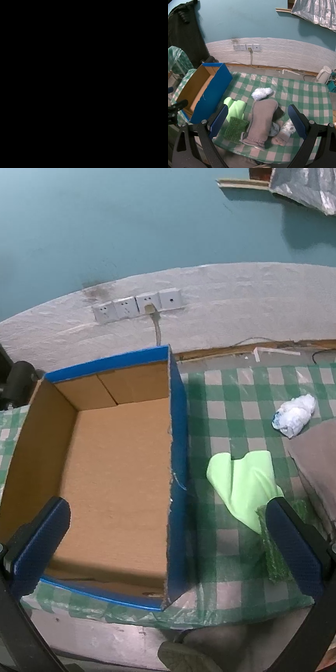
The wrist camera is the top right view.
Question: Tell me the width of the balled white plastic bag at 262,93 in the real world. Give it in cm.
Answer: 5.0 cm

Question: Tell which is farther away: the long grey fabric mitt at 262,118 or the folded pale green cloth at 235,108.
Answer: The folded pale green cloth

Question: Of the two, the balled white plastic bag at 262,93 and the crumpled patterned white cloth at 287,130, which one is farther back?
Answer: The balled white plastic bag

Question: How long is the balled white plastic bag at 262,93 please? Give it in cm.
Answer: 9.1 cm

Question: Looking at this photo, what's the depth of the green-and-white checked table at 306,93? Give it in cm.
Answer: 35.7 cm

